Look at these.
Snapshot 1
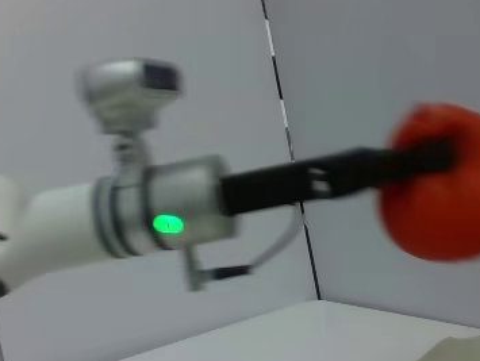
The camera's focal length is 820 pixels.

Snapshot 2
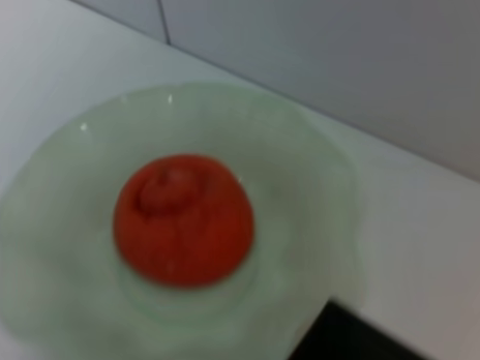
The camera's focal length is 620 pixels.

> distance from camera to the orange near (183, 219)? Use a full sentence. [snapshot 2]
From where the picture was taken, the orange near (183, 219) is about 36 cm away.
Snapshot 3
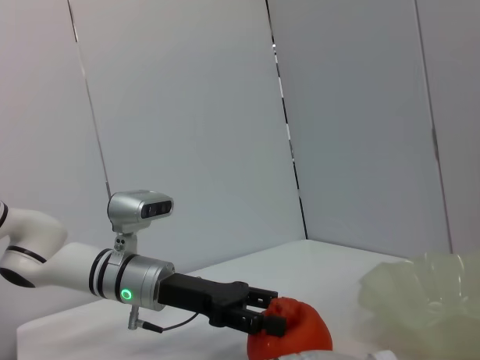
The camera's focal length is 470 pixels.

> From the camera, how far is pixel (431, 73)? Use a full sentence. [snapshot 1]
Pixel (431, 73) appears at a camera distance of 79 cm.
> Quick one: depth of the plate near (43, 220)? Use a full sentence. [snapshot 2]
The z-distance from the camera to the plate near (43, 220) is 39 cm.
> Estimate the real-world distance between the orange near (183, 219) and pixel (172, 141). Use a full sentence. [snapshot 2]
Between the orange near (183, 219) and pixel (172, 141), the distance is 8 cm.
